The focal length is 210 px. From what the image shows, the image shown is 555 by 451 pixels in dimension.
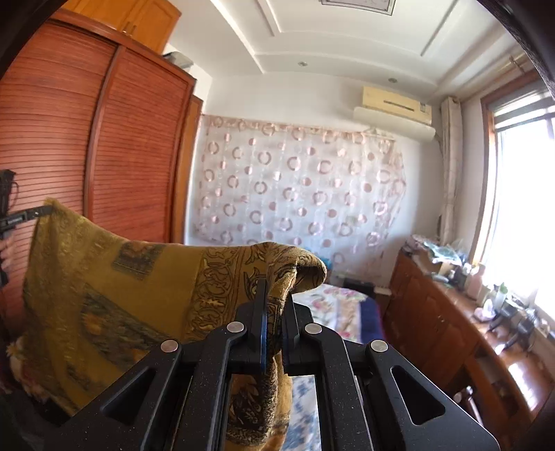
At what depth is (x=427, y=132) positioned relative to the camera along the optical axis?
147.4 centimetres

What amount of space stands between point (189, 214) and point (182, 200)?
218 millimetres

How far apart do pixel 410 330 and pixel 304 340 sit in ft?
5.870

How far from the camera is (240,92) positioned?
6.740ft

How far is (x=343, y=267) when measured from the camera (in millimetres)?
2088

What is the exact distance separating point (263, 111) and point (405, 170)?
159.2 cm

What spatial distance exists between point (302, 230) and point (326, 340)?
2.116 m

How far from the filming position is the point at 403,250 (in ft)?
6.089

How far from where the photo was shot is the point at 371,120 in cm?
169.0

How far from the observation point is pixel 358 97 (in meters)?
1.760

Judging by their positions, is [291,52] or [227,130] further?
[227,130]

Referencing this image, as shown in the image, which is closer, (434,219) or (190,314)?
(190,314)

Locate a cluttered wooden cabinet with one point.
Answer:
(451,312)

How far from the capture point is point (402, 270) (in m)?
1.770

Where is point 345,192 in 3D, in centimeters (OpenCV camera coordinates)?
(71.7, -36.2, 198.0)

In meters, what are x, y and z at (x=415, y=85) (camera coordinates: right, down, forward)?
(1.426, -1.436, 1.395)

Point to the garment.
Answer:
(104, 288)

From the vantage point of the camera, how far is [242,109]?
2.079 metres

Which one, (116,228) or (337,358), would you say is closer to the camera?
(337,358)
